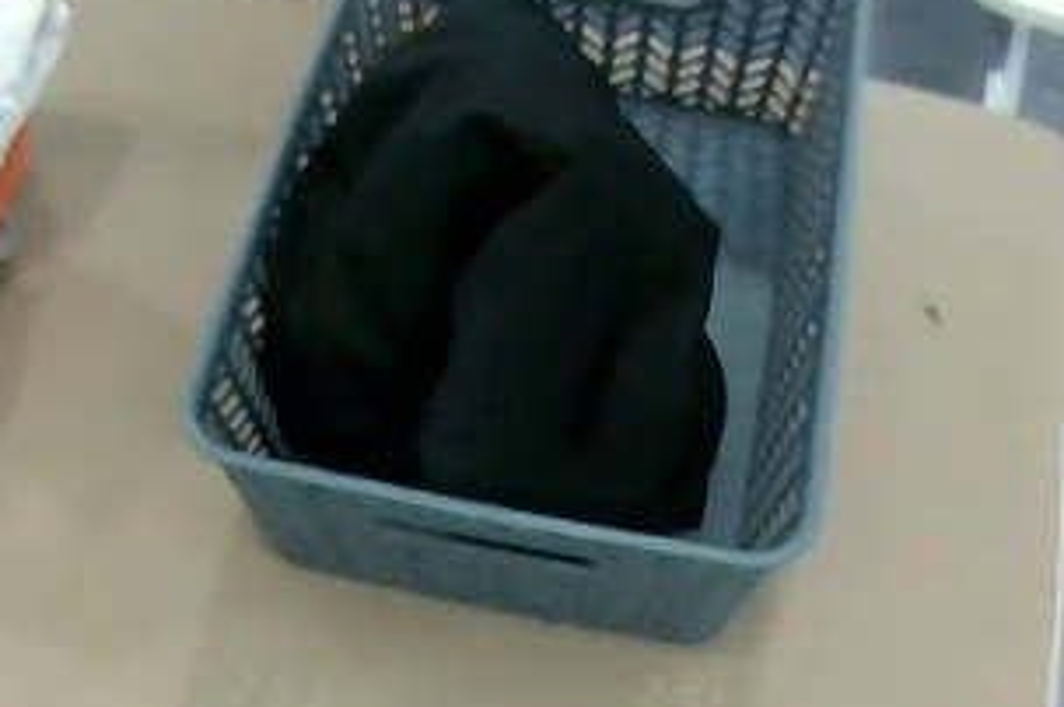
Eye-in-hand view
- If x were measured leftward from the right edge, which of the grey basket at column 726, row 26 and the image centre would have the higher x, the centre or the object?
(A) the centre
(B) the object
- A
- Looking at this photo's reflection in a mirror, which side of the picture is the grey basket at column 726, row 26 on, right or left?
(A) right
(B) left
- B
